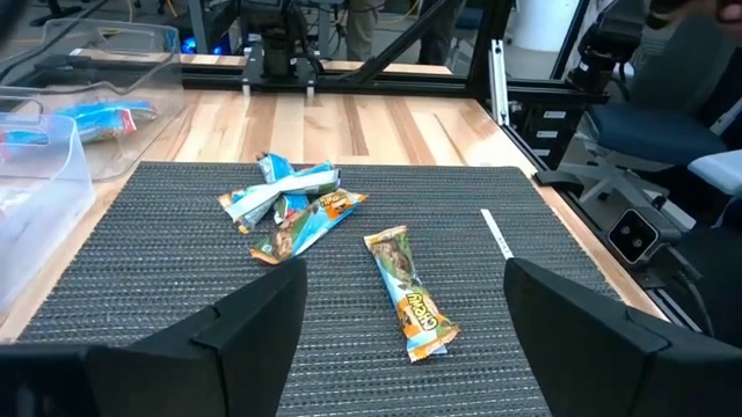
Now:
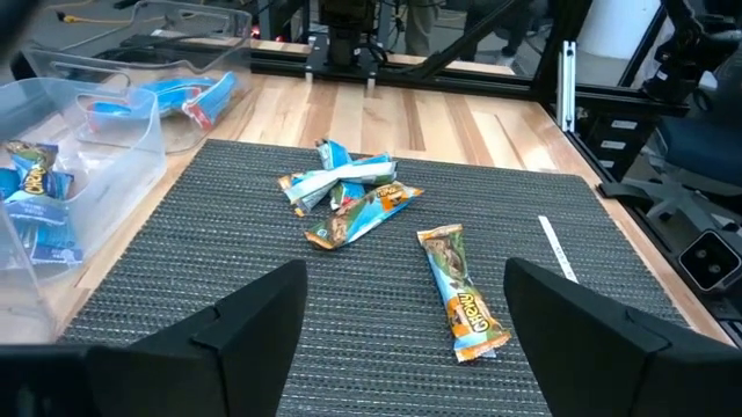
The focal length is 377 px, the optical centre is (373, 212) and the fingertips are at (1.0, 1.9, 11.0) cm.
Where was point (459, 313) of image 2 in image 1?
[408, 314]
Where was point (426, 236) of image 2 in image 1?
[372, 241]
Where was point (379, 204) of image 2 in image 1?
[324, 213]
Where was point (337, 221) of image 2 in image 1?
[282, 235]
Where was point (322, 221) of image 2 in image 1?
[267, 237]
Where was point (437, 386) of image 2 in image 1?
[393, 389]
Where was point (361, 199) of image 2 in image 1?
[304, 211]
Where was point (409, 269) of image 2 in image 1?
[359, 275]
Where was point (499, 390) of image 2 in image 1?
[452, 385]
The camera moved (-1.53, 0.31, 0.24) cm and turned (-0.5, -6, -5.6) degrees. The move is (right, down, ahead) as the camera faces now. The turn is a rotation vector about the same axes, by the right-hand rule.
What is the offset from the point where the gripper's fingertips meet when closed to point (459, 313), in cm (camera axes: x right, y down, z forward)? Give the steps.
Same point in image 1: (408, 314)
Lens distortion: small
With the camera's turn undone = (408, 314) rotated by (0.5, 6, 5.6) degrees = (438, 317)
Disparity in x = 438 - 459 = -21 px
Pixels from centre = 438 - 373 = 65 px
Depth = (focal length * move right - pixels from centre * move ahead) / disparity = (377 * (-1.53) - 65 * 0.24) / (-21) = (-576.81 - 15.6) / (-21) = -592.41 / (-21) = 28.2 cm
Right of the camera = (x - centre x) * depth / focal length = (459 - 373) * 28.2 / 377 = 6.4 cm
Down from the camera = (y - centre y) * depth / focal length = (313 - 212) * 28.2 / 377 = 7.6 cm
Offset = (right, down, depth) - fingertips = (6.4, 7.6, 28.2) - (1.0, 1.9, 11.0) = (5.4, 5.7, 17.2) cm
Between the fingers? no
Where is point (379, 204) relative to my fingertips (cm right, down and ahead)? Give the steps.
Same point in image 1: (324, 213)
Lens distortion: small
With the camera's turn undone = (324, 213) rotated by (0.5, 6, 5.6) degrees = (364, 207)
Disparity in x = 364 - 379 = -15 px
Pixels from centre = 364 - 373 = -9 px
Depth = (focal length * move right - pixels from centre * move ahead) / disparity = (377 * (-1.53) - (-9) * 0.24) / (-15) = (-576.81 - (-2.16)) / (-15) = -574.65 / (-15) = 38.3 cm
Right of the camera = (x - centre x) * depth / focal length = (379 - 373) * 38.3 / 377 = 0.6 cm
Down from the camera = (y - centre y) * depth / focal length = (204 - 212) * 38.3 / 377 = -0.8 cm
Offset = (right, down, depth) - fingertips = (0.6, -0.8, 38.3) - (1.0, 1.9, 11.0) = (-0.4, -2.7, 27.3) cm
Between the fingers? no
